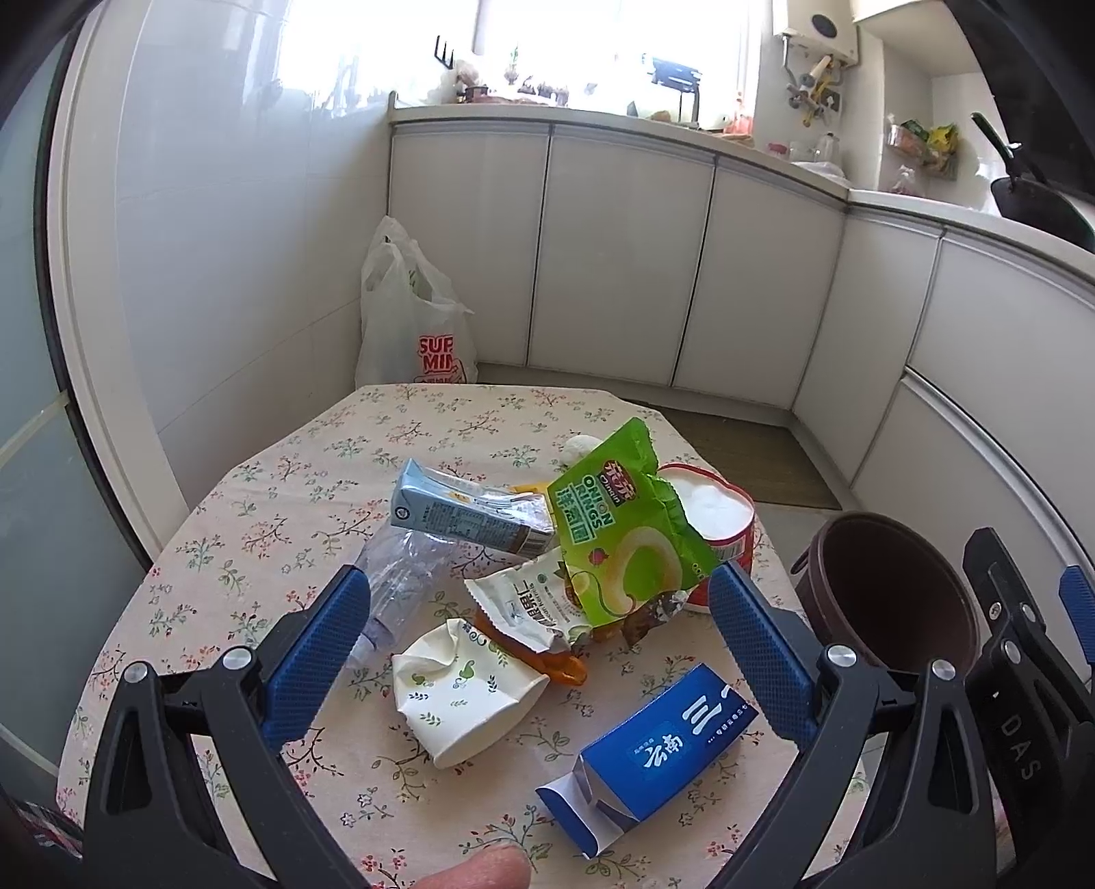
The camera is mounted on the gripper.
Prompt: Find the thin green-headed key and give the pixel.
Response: No thin green-headed key in view, so I can't say.

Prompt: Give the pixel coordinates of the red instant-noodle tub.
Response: (726,527)

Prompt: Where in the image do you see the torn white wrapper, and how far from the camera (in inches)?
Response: (527,602), 11 inches

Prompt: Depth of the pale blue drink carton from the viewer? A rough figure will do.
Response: From the viewpoint of this photo, the pale blue drink carton is 12 inches away.

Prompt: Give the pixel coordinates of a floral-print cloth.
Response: (288,493)

